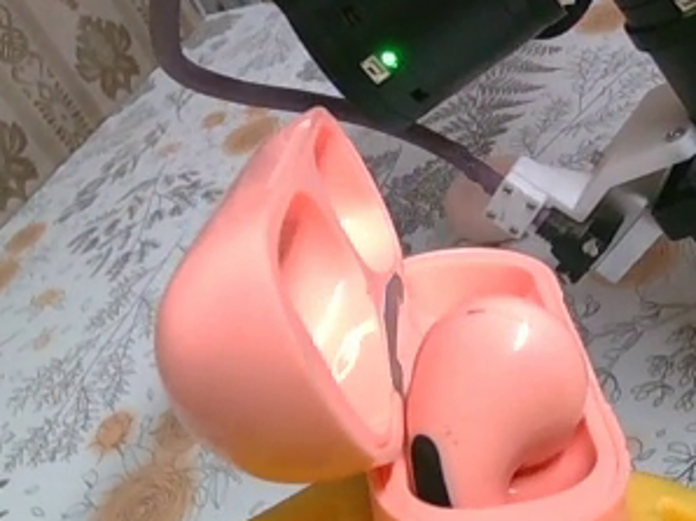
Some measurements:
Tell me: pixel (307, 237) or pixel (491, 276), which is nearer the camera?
pixel (307, 237)
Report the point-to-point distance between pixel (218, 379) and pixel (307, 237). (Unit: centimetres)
roughly 2.3 centimetres
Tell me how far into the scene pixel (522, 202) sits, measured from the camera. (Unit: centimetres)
roughly 28.4 centimetres
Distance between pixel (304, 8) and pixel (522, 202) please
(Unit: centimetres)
roughly 9.8 centimetres
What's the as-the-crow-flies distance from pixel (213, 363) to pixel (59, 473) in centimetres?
roughly 38.7 centimetres
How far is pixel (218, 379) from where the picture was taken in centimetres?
roughly 6.3 centimetres
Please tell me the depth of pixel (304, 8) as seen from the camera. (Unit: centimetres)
roughly 22.7 centimetres
